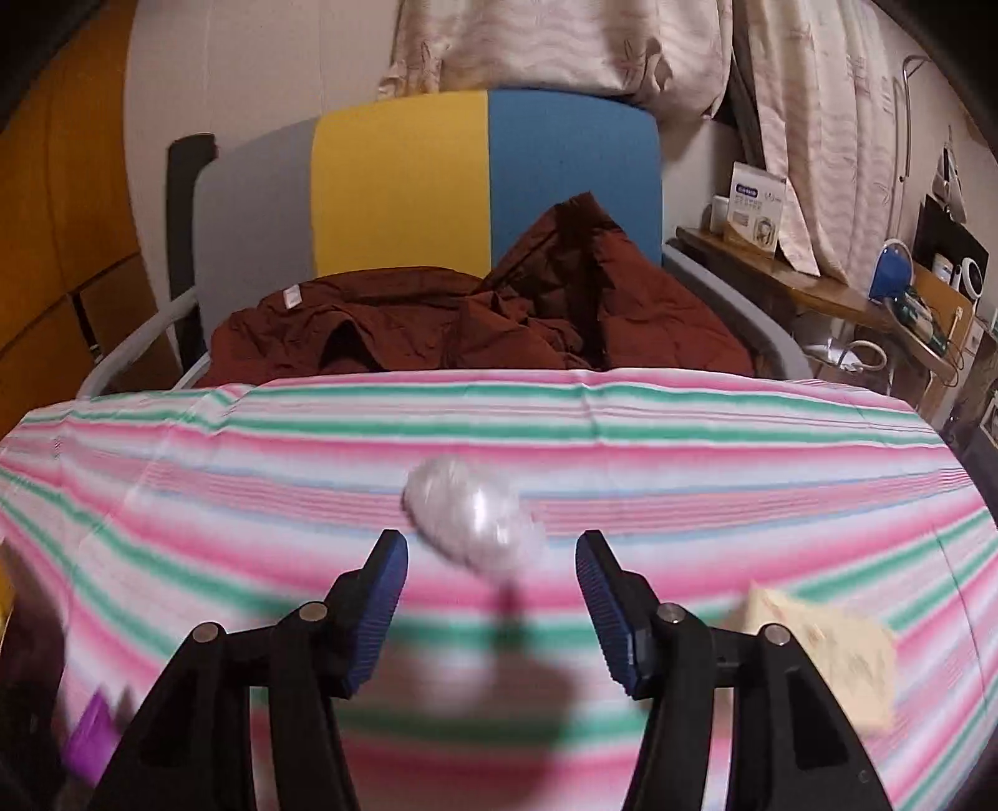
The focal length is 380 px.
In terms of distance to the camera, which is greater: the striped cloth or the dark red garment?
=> Probably the dark red garment.
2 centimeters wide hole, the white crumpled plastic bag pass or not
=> No
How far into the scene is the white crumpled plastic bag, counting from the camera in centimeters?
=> Roughly 16.3 centimeters.
